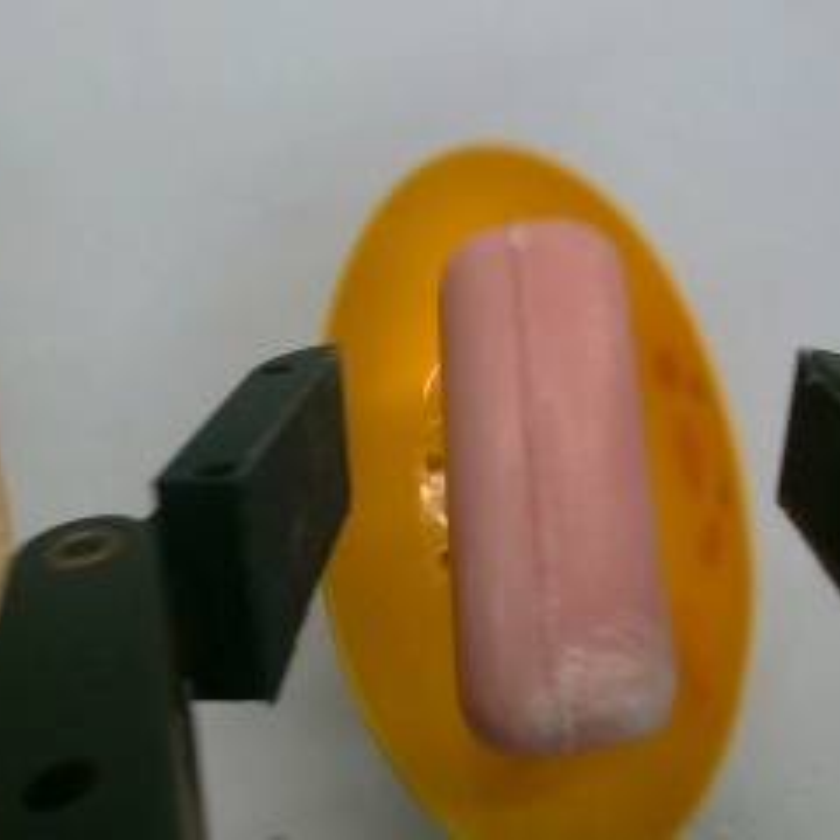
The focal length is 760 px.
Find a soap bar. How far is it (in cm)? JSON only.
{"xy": [565, 670], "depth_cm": 9.4}
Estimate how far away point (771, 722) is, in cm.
17.1
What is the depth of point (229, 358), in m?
0.187
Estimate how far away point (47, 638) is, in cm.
6.0
